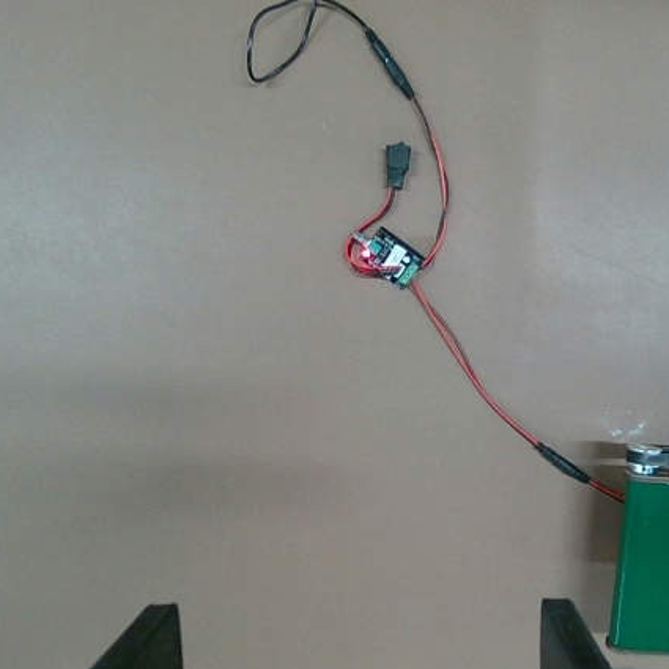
Prompt: How far must I push the gripper forward so the fingertips line up with the small circuit board seen at (392, 255)?
a: 24.9 inches
b: 5.9 inches
c: 9.5 inches
d: 15.4 inches
Response: d

Prompt: For alignment with the small circuit board seen at (392, 255), how should the TCP move across and up or down in its own frame?
a: 0.0 inches to the right, then 5.6 inches up
b: 0.0 inches to the right, then 5.6 inches down
Response: a

